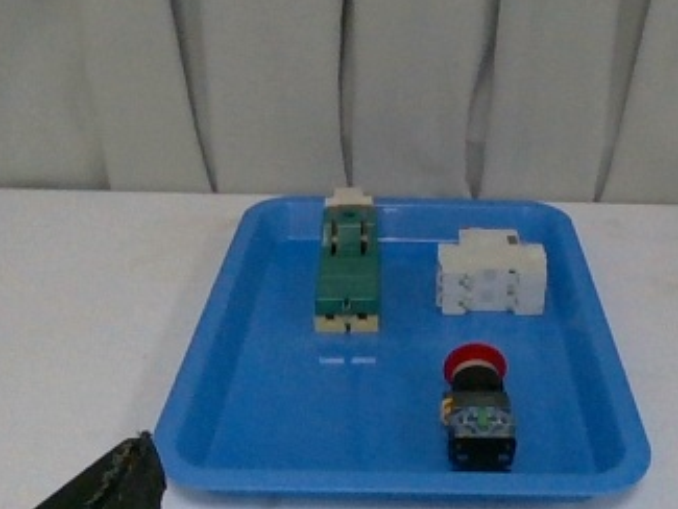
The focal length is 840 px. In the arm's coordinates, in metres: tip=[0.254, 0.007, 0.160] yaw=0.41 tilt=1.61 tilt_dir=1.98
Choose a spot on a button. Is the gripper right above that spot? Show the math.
Button: at (478, 403)
Going straight down, the gripper lands: below the picture
Gap right in the picture ≈ 0.033 m
Gap up in the picture ≈ 0.295 m
Picture right, in the arm's axes = (cos(yaw), sin(yaw)) = (cos(0.41), sin(0.41)) = (0.917, 0.399)
Picture up, in the arm's axes = (-sin(yaw), cos(yaw)) = (-0.399, 0.917)
Move = gap right * picture right + gap up * picture up = 0.033 * (0.917, 0.399) + 0.295 * (-0.399, 0.917) = (-0.087, 0.284) m
New position = tip + move = (0.254, 0.007) + (-0.087, 0.284) = (0.167, 0.291) m
Distance to move = sqrt((-0.087)^2 + 0.284^2) = 0.297 m
Lined up (within 0.02 m)? 0.297 >= 0.02, so no
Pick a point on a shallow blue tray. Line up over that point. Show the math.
Shallow blue tray: at (286, 403)
Going straight down, the gripper lands: below the picture
Gap right in the picture ≈ -0.079 m
Gap up in the picture ≈ 0.333 m
Picture right, in the arm's axes = (cos(yaw), sin(yaw)) = (cos(0.41), sin(0.41)) = (0.917, 0.399)
Picture up, in the arm's axes = (-sin(yaw), cos(yaw)) = (-0.399, 0.917)
Move = gap right * picture right + gap up * picture up = -0.079 * (0.917, 0.399) + 0.333 * (-0.399, 0.917) = (-0.205, 0.274) m
New position = tip + move = (0.254, 0.007) + (-0.205, 0.274) = (0.049, 0.281) m
Distance to move = sqrt((-0.205)^2 + 0.274^2) = 0.342 m
Already lined up (within 0.02 m)? 0.342 >= 0.02, so no
